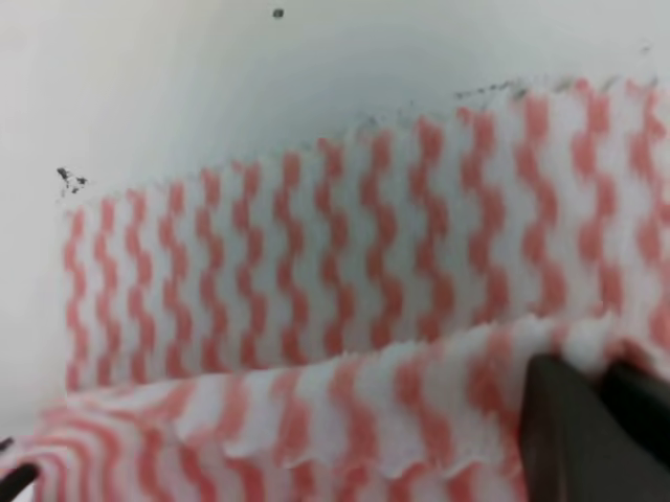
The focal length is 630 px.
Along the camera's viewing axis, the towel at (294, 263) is 17.7 cm out.
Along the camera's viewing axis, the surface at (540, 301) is 14.7 cm out.
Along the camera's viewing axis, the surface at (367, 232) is 17.0 cm out.
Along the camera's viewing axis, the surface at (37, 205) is 24.4 cm out.
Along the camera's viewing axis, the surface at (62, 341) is 22.6 cm out.
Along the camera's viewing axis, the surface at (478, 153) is 16.0 cm out.
